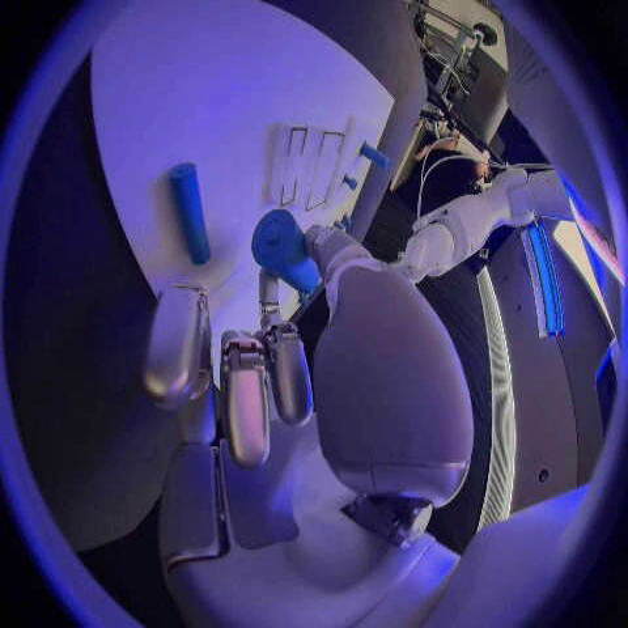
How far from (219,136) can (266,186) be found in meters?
0.057

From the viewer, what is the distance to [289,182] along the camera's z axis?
138 millimetres

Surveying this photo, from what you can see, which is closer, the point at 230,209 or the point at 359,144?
the point at 230,209

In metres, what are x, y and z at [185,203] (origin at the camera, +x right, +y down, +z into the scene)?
(-0.062, -0.043, 0.068)

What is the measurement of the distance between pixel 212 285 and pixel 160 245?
0.199 feet

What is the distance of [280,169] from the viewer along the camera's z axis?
12.6 centimetres

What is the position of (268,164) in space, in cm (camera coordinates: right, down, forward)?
(-3.2, -9.2, 11.6)

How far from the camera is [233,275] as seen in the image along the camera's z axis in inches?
6.09

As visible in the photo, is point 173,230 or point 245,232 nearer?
point 173,230

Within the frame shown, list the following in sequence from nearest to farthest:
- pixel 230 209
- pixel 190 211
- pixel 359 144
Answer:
pixel 190 211 → pixel 230 209 → pixel 359 144

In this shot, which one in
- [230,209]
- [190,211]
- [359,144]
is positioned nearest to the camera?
[190,211]

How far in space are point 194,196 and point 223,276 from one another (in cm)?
7.9

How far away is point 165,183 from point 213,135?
34 mm

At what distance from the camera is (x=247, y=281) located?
182 millimetres

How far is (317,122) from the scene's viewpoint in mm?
124

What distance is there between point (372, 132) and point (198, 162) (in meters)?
0.268

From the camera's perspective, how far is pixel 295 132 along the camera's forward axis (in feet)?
0.341

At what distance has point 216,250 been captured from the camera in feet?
0.400

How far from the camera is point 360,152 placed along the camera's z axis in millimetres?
216

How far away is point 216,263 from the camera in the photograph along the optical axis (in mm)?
129

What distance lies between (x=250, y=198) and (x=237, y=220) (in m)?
0.017

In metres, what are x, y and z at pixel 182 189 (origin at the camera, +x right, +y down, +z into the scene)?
(-0.061, -0.047, 0.063)
